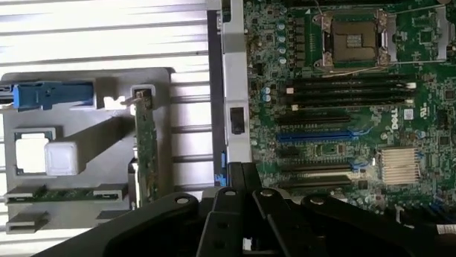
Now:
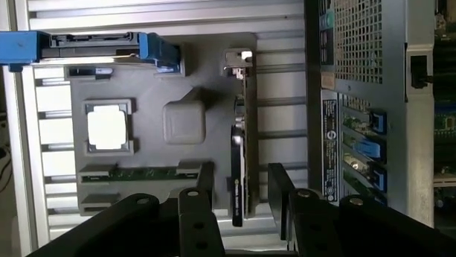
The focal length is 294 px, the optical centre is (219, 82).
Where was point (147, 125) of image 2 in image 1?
hidden
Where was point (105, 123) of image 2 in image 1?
[31, 149]
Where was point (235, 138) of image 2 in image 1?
[133, 165]
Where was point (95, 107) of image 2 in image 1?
[23, 135]
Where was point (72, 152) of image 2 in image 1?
[4, 174]
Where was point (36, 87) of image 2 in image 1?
out of view
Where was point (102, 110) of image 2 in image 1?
[29, 137]
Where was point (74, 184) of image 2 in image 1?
[4, 204]
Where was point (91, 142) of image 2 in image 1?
[18, 166]
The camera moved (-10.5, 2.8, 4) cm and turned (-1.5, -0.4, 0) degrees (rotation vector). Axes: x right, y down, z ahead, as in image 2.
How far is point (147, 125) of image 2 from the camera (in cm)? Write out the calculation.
Match in image 1: hidden, so can't triangulate
Depth ≈ 34.1 cm
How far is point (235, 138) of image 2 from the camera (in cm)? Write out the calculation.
Match in image 1: (133, 165)
Lens distortion: small
Without the rotation = (133, 165) rotated by (1.5, 0.4, 0) degrees = (136, 157)
Disparity in x = 136 - 235 = -99 px
Pixels from centre = 136 - 219 = -83 px
Depth = (focal length · move right - pixels from centre · move ahead) / disparity = (294 · (-10.5) - (-83) · 4) / (-99) = (-3087 - (-332)) / (-99) = -2755 / (-99) = 27.8 cm
